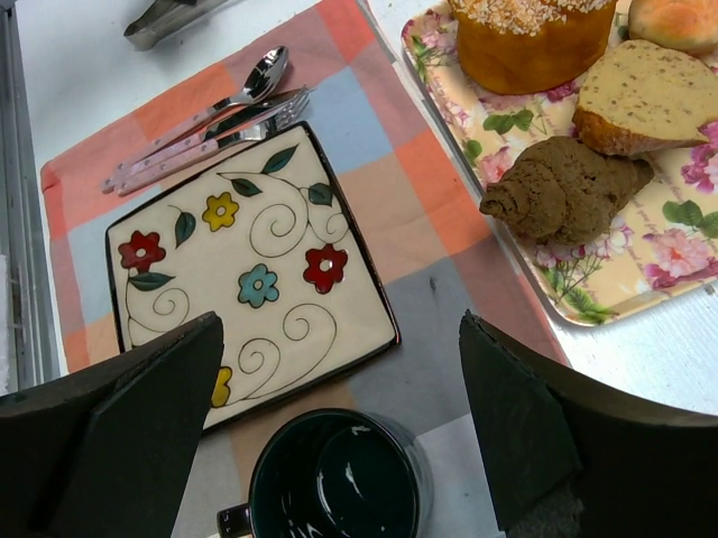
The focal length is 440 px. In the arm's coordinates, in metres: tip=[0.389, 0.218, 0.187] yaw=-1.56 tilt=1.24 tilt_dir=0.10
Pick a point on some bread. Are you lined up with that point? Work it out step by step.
Bread: at (522, 47)
Where the gripper would land if it went straight down: (409, 380)
Error right in the picture ≈ 0.092 m
Error up in the picture ≈ 0.215 m
Picture right, in the arm's axes = (cos(yaw), sin(yaw)) = (cos(-1.56), sin(-1.56)) = (0.011, -1.000)
Picture up, in the arm's axes = (-sin(yaw), cos(yaw)) = (1.000, 0.011)
Move = error right × picture right + error up × picture up = 0.092 × (0.011, -1.000) + 0.215 × (1.000, 0.011) = (0.216, -0.090) m
Target = tip + move = (0.389, 0.218) + (0.216, -0.090) = (0.605, 0.128) m
Distance to move = √(0.216² + (-0.090)²) = 0.234 m
Lined up (within 0.02 m)? 0.234 ≥ 0.02, so no
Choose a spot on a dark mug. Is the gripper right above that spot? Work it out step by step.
Dark mug: at (342, 471)
Where the gripper would land if it went straight down: (409, 380)
Error right in the picture ≈ -0.044 m
Error up in the picture ≈ -0.059 m
Picture right, in the arm's axes = (cos(yaw), sin(yaw)) = (cos(-1.56), sin(-1.56)) = (0.011, -1.000)
Picture up, in the arm's axes = (-sin(yaw), cos(yaw)) = (1.000, 0.011)
Move = error right × picture right + error up × picture up = -0.044 × (0.011, -1.000) + (-0.059) × (1.000, 0.011) = (-0.059, 0.043) m
Target = tip + move = (0.389, 0.218) + (-0.059, 0.043) = (0.330, 0.261) m
Distance to move = √((-0.059)² + 0.043²) = 0.073 m
Lined up (within 0.02 m)? 0.073 ≥ 0.02, so no
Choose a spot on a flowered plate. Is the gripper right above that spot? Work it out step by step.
Flowered plate: at (252, 241)
Where the gripper would land if it went straight down: (409, 380)
Error right in the picture ≈ -0.125 m
Error up in the picture ≈ 0.113 m
Picture right, in the arm's axes = (cos(yaw), sin(yaw)) = (cos(-1.56), sin(-1.56)) = (0.011, -1.000)
Picture up, in the arm's axes = (-sin(yaw), cos(yaw)) = (1.000, 0.011)
Move = error right × picture right + error up × picture up = -0.125 × (0.011, -1.000) + 0.113 × (1.000, 0.011) = (0.112, 0.126) m
Target = tip + move = (0.389, 0.218) + (0.112, 0.126) = (0.501, 0.344) m
Distance to move = √(0.112² + 0.126²) = 0.169 m
Lined up (within 0.02 m)? 0.169 ≥ 0.02, so no
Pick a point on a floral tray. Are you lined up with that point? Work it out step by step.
Floral tray: at (654, 254)
Where the gripper would land if it went straight down: (409, 380)
Error right in the picture ≈ 0.163 m
Error up in the picture ≈ 0.076 m
Picture right, in the arm's axes = (cos(yaw), sin(yaw)) = (cos(-1.56), sin(-1.56)) = (0.011, -1.000)
Picture up, in the arm's axes = (-sin(yaw), cos(yaw)) = (1.000, 0.011)
Move = error right × picture right + error up × picture up = 0.163 × (0.011, -1.000) + 0.076 × (1.000, 0.011) = (0.078, -0.162) m
Target = tip + move = (0.389, 0.218) + (0.078, -0.162) = (0.467, 0.056) m
Distance to move = √(0.078² + (-0.162)²) = 0.180 m
Lined up (within 0.02 m)? 0.180 ≥ 0.02, so no
